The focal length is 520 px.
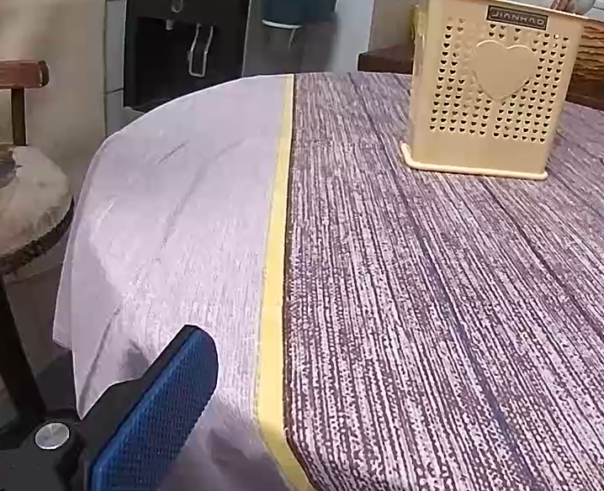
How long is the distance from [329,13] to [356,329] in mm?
901

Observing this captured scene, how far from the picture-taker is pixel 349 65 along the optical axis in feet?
3.622

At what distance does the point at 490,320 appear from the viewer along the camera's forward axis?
0.817ft

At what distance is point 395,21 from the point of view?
3.729ft

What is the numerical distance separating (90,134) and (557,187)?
3.214 feet

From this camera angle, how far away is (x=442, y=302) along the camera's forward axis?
10.35 inches

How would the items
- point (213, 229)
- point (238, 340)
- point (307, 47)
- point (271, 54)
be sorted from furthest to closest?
point (307, 47) > point (271, 54) > point (213, 229) > point (238, 340)

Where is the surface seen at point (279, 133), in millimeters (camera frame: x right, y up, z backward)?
(-23, 107, -492)

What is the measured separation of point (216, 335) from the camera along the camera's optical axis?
0.234 m

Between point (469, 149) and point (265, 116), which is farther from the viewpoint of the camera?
point (265, 116)

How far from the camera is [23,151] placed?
0.689m

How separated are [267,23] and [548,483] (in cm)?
92.9

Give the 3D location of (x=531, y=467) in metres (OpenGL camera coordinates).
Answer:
(0.080, -0.086, -0.167)

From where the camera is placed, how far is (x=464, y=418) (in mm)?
191

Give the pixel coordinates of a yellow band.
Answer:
(274,287)

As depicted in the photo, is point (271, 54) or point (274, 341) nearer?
point (274, 341)

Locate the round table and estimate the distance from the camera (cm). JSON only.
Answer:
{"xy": [510, 329], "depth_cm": 24.2}

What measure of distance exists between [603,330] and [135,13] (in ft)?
3.481

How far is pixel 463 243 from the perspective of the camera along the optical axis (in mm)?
320
